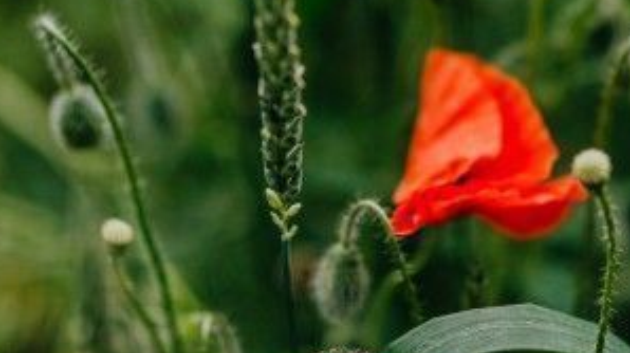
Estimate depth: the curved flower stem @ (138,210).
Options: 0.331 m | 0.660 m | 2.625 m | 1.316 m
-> 0.660 m
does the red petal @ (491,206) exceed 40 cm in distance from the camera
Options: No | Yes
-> Yes
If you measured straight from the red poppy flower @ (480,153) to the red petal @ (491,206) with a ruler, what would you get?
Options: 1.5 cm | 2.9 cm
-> 1.5 cm
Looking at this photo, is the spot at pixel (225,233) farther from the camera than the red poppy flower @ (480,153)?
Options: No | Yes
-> Yes
